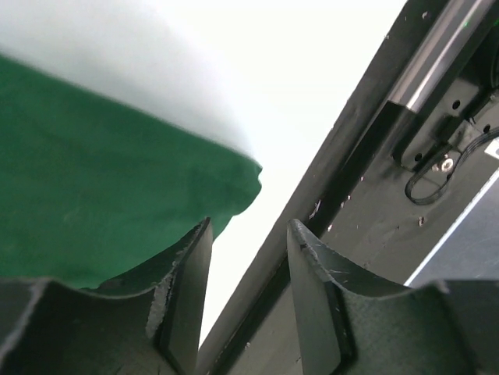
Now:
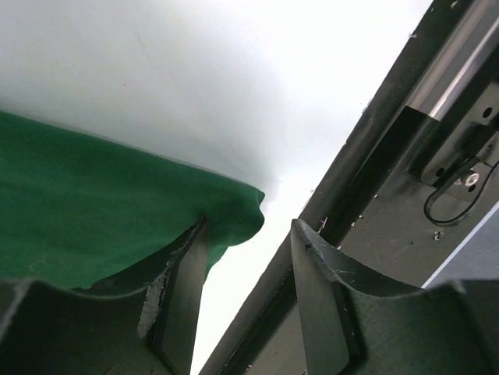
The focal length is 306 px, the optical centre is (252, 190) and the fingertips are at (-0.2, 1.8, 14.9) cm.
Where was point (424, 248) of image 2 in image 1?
[410, 232]
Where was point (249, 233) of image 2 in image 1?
[249, 201]
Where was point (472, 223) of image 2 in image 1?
[454, 211]
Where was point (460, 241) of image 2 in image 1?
[445, 230]
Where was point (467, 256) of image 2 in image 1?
[454, 248]
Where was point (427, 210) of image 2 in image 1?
[407, 191]
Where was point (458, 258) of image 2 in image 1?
[444, 248]
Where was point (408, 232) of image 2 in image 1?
[393, 216]
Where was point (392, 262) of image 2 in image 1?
[381, 246]
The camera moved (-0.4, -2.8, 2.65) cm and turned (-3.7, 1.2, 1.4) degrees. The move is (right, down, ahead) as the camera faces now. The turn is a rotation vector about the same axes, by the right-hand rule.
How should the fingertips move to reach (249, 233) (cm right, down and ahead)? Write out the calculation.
In image 1: (249, 201)
Lens distortion: small
With the camera's turn undone = (249, 201) rotated by (3.7, -1.2, -1.4) degrees = (243, 181)
Disparity in y = 181 - 233 = -52 px
Pixels from centre = 181 - 190 = -9 px
Depth = (focal length × move down - pixels from centre × move ahead) / disparity = (306 × (-2.8) - (-9) × 2.65) / (-52) = (-856.8 - (-23.85)) / (-52) = -832.95 / (-52) = 16.0 cm
Right of the camera = (x - centre x) × depth / focal length = (249 - 252) × 16.0 / 306 = -0.2 cm
Down from the camera = (y - centre y) × depth / focal length = (233 - 190) × 16.0 / 306 = 2.2 cm
Offset = (right, down, depth) - fingertips = (-0.2, 2.2, 16.0) - (-0.2, 1.8, 14.9) = (0.0, 0.4, 1.1) cm
Between the fingers? maybe
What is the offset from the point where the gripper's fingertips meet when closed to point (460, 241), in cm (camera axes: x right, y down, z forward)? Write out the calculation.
In image 1: (445, 230)
Lens distortion: small
With the camera's turn undone = (445, 230) rotated by (3.7, -1.2, -1.4) degrees = (436, 205)
Disparity in y = 205 - 241 = -36 px
Pixels from centre = 205 - 190 = 15 px
Depth = (focal length × move down - pixels from centre × move ahead) / disparity = (306 × (-2.8) - 15 × 2.65) / (-36) = (-856.8 - 39.75) / (-36) = -896.55 / (-36) = 24.9 cm
Right of the camera ≈ 17.2 cm
Down from the camera ≈ 4.3 cm
Offset = (right, down, depth) - fingertips = (17.2, 4.3, 24.9) - (-0.2, 1.8, 14.9) = (17.4, 2.5, 10.0) cm
Between the fingers? no
